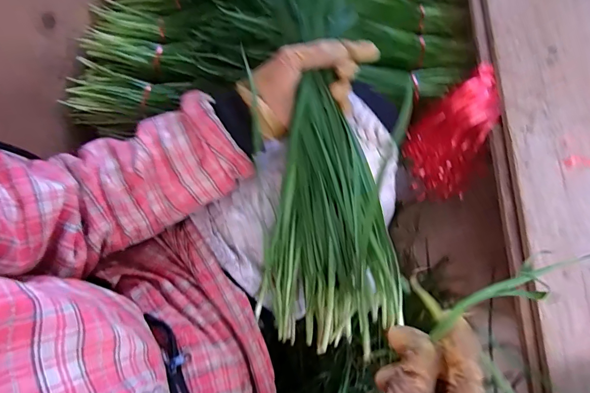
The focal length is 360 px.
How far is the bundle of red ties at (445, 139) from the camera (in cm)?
54.7
